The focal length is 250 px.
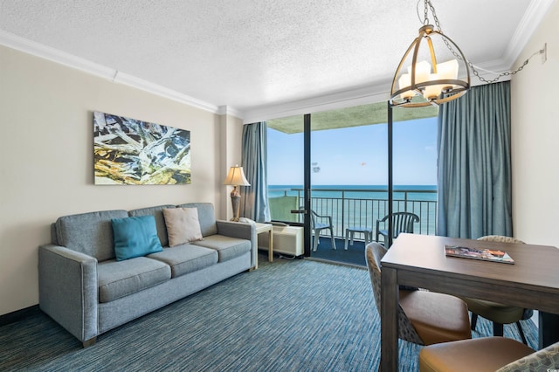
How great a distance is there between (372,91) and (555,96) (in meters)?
1.94

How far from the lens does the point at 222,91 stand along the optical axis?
3604mm

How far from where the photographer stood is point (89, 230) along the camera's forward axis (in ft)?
8.27

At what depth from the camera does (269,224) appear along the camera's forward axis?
404cm

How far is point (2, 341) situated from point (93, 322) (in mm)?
770

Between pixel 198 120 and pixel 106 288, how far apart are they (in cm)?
276

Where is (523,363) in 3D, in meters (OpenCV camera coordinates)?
(0.76, 0.55, 0.78)

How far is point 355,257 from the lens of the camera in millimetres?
4215

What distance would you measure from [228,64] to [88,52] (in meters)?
1.35

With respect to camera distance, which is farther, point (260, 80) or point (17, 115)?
point (260, 80)

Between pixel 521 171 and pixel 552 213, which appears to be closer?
pixel 552 213

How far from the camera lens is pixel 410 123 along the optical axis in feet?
12.7

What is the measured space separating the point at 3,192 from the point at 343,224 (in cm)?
484

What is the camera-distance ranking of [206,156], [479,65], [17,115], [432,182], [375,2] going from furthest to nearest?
[206,156] → [432,182] → [479,65] → [17,115] → [375,2]

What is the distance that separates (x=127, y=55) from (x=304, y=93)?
2220 mm

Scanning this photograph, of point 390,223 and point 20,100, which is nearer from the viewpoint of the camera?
point 20,100

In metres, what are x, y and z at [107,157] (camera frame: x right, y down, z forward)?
(-1.96, -0.32, 2.88)

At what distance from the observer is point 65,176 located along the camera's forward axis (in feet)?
8.47

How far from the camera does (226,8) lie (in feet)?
6.19

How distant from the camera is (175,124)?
3660 mm

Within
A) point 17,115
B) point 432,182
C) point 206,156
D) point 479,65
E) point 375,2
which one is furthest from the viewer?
point 206,156

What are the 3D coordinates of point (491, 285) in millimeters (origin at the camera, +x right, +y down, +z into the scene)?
(942, 441, 1122)

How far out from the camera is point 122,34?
7.21 ft
